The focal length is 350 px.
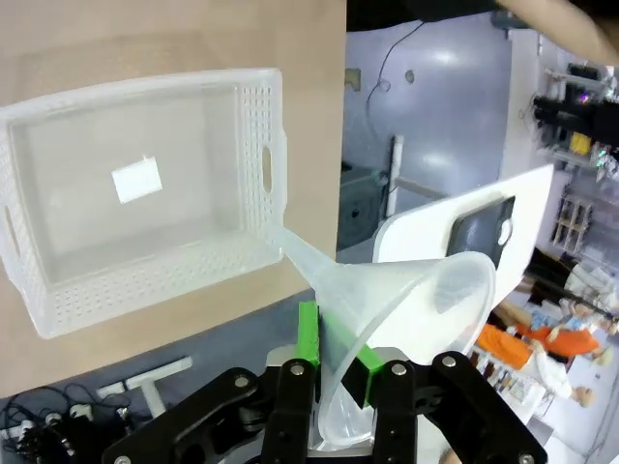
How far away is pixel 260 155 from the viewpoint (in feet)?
1.275

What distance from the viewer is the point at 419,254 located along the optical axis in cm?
76.9

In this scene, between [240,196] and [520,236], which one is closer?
[240,196]

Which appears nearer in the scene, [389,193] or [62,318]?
[62,318]

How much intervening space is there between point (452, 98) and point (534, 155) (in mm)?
1876

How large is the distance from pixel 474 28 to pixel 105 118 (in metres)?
2.591

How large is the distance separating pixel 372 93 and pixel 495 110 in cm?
155.2

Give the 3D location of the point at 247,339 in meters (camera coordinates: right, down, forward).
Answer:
(-0.300, 0.485, 1.603)

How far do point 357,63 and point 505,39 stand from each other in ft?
6.050

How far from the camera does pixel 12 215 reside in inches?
9.89

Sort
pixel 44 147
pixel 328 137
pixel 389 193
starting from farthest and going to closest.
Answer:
1. pixel 389 193
2. pixel 328 137
3. pixel 44 147

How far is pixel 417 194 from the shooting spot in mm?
2073

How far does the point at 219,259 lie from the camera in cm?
39.9

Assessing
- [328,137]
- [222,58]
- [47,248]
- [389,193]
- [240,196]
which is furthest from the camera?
[389,193]

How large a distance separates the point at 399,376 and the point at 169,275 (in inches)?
12.72

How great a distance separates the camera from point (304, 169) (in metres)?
0.484

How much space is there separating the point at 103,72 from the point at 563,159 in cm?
413.6

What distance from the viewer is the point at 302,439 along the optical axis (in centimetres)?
7.6

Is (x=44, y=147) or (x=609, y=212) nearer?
(x=44, y=147)

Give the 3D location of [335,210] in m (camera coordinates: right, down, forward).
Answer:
(0.039, -0.044, 0.548)

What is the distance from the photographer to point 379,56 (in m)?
1.593

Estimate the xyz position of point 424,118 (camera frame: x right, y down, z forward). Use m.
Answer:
(0.693, -0.727, 1.968)

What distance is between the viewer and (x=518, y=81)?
2.562 m
